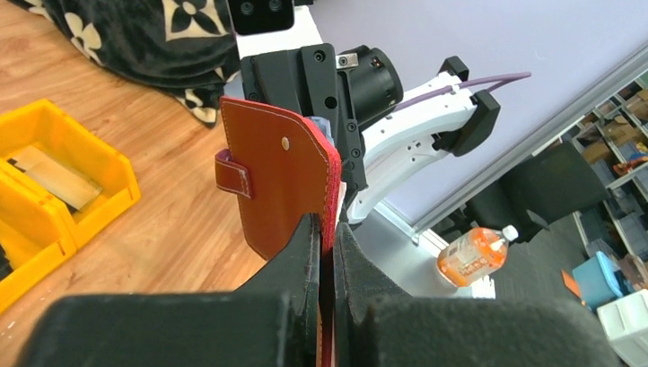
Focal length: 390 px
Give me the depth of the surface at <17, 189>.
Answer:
444 mm
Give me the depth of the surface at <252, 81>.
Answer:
248 mm
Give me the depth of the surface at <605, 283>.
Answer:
3447 mm
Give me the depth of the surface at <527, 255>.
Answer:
3452 mm
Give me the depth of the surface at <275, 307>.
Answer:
38 mm
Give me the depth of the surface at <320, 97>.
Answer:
237 mm
